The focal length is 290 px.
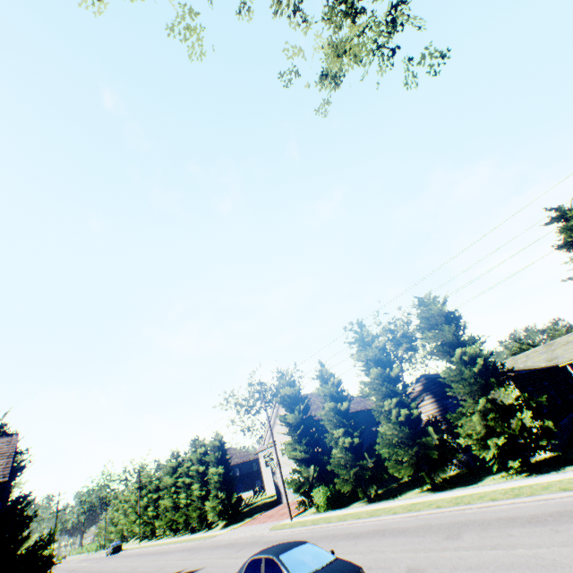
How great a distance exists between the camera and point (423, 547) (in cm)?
999

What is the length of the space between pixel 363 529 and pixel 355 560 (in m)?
4.51

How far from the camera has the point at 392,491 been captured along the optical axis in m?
21.5

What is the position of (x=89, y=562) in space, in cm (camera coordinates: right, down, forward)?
(-3488, 4902, 5084)

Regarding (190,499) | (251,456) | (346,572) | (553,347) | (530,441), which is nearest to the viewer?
(346,572)

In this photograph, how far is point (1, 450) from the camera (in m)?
10.9

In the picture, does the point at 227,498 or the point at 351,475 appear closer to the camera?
the point at 351,475

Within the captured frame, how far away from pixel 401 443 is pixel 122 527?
78388mm

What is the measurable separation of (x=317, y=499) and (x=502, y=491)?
47.6 ft

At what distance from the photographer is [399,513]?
1484cm

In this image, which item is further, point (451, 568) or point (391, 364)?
point (391, 364)

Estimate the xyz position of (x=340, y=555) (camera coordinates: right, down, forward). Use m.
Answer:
(2.26, 11.25, 11.98)

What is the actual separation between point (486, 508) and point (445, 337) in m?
8.64

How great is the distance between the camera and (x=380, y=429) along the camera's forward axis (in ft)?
65.2

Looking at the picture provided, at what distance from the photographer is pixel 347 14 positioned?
8.18 meters

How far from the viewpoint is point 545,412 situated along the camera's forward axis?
61.8 feet

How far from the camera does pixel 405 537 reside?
11531 mm

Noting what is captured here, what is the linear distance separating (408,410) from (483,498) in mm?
6682

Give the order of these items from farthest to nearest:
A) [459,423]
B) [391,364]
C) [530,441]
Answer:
[391,364] > [459,423] > [530,441]

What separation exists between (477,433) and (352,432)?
969cm

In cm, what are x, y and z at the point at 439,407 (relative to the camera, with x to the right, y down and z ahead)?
(1153, 916, 2164)

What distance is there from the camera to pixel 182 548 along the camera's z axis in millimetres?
29875

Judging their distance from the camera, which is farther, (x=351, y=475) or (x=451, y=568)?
(x=351, y=475)
